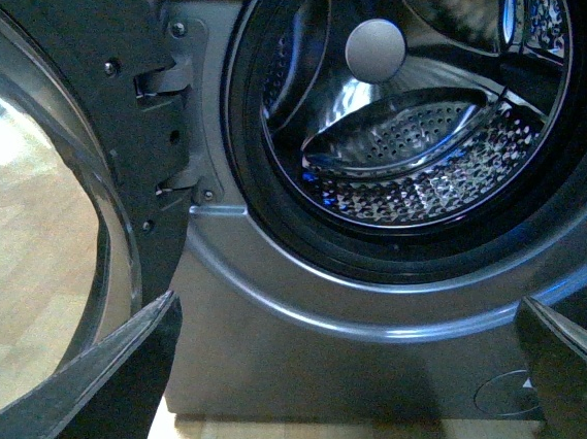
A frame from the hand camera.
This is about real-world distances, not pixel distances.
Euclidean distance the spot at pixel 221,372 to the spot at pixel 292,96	49.3 cm
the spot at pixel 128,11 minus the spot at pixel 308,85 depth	-48.9 cm
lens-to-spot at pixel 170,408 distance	59.7 cm
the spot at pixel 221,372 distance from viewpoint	54.4 cm
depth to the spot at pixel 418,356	51.6 cm
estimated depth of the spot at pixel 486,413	58.3 cm
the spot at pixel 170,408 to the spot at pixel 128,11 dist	53.1 cm
